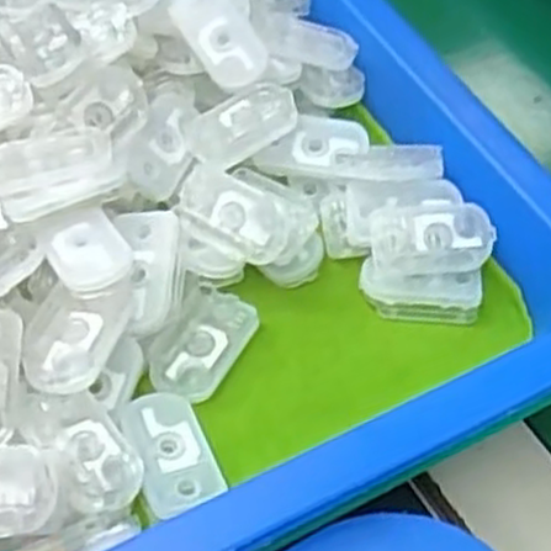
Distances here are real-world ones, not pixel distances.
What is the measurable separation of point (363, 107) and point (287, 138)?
43 mm

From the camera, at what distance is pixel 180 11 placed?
0.33 metres

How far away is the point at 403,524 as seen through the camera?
0.25m

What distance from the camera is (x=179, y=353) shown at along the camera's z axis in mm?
284

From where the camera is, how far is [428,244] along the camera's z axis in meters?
0.29

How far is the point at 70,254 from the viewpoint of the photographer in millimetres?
277

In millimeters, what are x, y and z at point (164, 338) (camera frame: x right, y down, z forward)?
(-32, 18, 285)

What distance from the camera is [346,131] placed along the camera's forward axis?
320 mm

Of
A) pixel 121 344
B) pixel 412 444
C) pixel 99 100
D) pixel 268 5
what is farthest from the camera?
pixel 268 5

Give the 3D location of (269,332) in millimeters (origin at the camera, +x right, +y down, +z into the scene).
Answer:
(-2, 17, 299)

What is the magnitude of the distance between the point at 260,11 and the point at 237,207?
3.41 inches

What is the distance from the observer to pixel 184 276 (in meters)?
0.29

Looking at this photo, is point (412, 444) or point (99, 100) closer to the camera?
point (412, 444)

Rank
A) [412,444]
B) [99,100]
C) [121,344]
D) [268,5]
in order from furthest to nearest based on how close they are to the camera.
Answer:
[268,5] > [99,100] > [121,344] > [412,444]

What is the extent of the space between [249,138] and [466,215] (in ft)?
0.24

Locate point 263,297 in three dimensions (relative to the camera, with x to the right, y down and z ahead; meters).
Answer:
(-0.004, 0.007, 0.304)

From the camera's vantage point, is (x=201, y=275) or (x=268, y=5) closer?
(x=201, y=275)

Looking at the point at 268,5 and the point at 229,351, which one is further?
the point at 268,5

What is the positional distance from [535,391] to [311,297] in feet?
0.27

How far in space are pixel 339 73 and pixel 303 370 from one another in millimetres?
112

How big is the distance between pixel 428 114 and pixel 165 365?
0.439 feet

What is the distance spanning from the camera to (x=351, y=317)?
0.30 m

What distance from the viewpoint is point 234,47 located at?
0.33 metres
